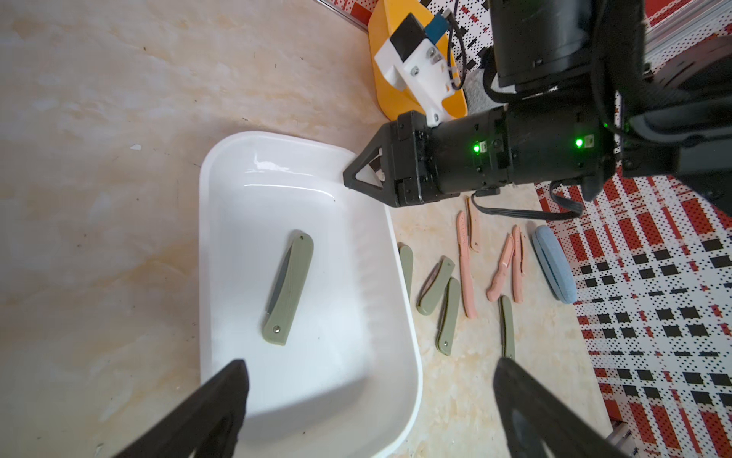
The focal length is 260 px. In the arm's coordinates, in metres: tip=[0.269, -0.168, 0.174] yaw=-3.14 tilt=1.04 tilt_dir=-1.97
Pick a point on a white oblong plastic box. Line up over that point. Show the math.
White oblong plastic box: at (334, 399)
Where the gripper would land: (261, 364)
Gap right in the picture ≈ 0.070 m
Gap up in the picture ≈ -0.029 m
Picture right, in the arm's axes = (cos(yaw), sin(yaw)) = (cos(-3.14), sin(-3.14)) = (-1.000, -0.002)
Picture up, in the arm's axes = (-sin(yaw), cos(yaw)) = (0.002, -1.000)
Move = gap right × picture right + gap up × picture up = 0.070 × (-1.000, -0.002) + (-0.029) × (0.002, -1.000) = (-0.070, 0.029) m
New position = tip + move = (0.269, -0.168) + (-0.070, 0.029) = (0.199, -0.139) m
Distance to move = √((-0.070)² + 0.029²) = 0.076 m
Lined up already (within 0.02 m)? 0.076 ≥ 0.02, so no
